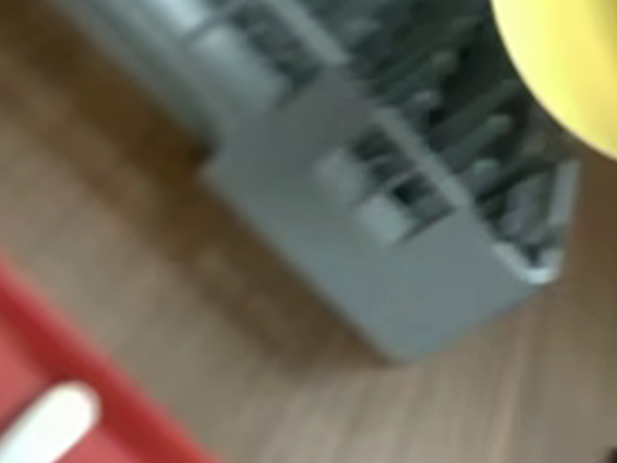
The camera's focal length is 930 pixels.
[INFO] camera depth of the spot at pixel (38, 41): 0.461m
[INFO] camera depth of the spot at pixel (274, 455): 0.438m
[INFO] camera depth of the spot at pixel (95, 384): 0.380m
